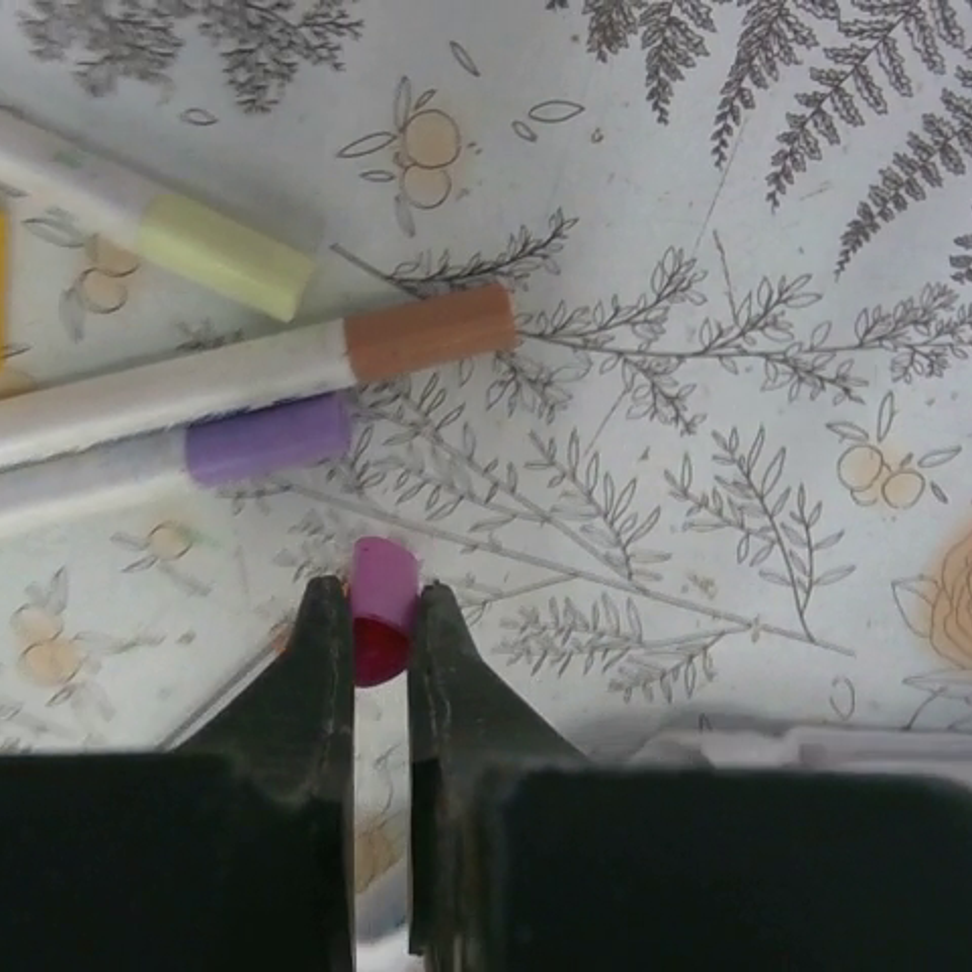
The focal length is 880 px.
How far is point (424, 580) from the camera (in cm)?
18.5
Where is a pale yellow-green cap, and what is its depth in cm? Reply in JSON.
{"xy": [227, 254], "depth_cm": 15.2}
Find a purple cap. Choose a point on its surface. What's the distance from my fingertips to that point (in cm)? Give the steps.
Where the fingertips would meet: at (387, 599), depth ~ 14.9 cm
Purple cap: at (272, 440), depth ~ 16.4 cm
Forward = object depth - fingertip depth = 16.4 - 14.9 = 1.5 cm
Right of the fingertips ~ -2.2 cm
Down from the fingertips ~ -2.8 cm
Total distance = sqrt(forward**2 + right**2 + down**2) = sqrt(1.5**2 + (-2.2)**2 + (-2.8)**2) = 3.9 cm
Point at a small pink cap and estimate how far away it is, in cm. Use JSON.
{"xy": [381, 604], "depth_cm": 12.9}
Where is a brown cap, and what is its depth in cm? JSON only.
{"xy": [430, 335], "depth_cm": 15.7}
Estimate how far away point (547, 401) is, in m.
0.171
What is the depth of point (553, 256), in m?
0.161
